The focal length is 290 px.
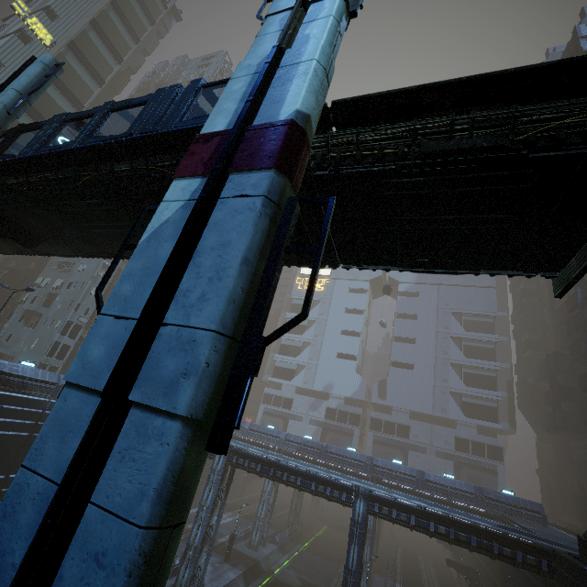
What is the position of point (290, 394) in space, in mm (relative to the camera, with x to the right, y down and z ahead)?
(-768, 24258, 70250)

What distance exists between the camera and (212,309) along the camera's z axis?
3.40 metres

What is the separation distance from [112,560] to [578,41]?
75.8 meters

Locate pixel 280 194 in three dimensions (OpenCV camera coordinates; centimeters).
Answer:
(-19, -143, 424)

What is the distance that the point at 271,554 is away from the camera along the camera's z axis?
38.1 metres

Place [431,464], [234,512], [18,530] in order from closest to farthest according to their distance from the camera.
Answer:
[18,530] < [234,512] < [431,464]

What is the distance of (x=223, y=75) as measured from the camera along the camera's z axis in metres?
66.2

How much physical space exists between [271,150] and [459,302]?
74.8 m

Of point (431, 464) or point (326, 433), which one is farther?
point (326, 433)

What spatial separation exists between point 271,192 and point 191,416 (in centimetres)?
303

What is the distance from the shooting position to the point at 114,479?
9.36ft

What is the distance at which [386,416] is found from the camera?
6191 cm

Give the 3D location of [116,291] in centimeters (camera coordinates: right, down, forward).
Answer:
(-245, -3, 408)

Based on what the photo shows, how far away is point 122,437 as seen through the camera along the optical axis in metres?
3.04

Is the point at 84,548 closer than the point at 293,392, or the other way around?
the point at 84,548

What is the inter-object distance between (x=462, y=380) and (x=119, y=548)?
7102 cm

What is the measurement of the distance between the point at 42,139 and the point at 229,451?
28603mm

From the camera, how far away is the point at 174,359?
324 cm

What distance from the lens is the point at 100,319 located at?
3912 millimetres

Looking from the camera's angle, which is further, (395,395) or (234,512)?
(395,395)

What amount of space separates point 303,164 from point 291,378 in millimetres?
71846

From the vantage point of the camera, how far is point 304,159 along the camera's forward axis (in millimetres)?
4824

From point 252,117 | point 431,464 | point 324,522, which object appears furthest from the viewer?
point 324,522
